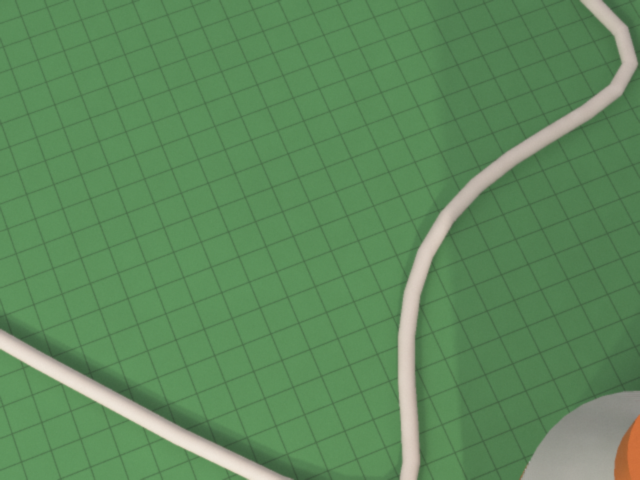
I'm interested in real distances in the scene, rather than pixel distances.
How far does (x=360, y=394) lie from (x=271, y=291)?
1.74 inches

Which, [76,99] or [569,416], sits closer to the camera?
[569,416]

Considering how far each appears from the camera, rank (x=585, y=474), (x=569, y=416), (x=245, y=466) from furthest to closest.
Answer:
(x=245, y=466) > (x=569, y=416) > (x=585, y=474)

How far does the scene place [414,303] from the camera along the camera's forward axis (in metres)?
0.433

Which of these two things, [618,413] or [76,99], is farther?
[76,99]

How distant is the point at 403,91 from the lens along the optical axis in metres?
0.468

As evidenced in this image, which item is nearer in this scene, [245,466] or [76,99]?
[245,466]

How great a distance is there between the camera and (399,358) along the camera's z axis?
42.7cm

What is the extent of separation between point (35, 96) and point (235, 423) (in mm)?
134

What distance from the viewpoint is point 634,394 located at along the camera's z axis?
30.5cm

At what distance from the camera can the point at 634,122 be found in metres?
0.463

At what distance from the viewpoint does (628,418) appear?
284 mm

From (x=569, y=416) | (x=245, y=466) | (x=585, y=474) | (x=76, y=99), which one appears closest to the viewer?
(x=585, y=474)

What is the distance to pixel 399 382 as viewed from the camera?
1.391 feet

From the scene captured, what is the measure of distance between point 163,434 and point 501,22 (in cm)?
18.4

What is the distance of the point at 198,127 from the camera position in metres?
0.463

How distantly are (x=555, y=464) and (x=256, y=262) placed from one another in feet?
0.562

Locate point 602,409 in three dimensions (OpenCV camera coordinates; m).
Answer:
(0.061, 0.037, 0.298)

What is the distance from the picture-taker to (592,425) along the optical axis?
0.293 m

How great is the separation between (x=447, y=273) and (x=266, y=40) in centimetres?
10.5

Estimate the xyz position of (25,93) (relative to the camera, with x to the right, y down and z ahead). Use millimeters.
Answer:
(-100, -50, 469)

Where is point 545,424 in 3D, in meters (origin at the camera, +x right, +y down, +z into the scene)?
(0.069, 0.057, 0.423)

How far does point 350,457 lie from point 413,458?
20 millimetres
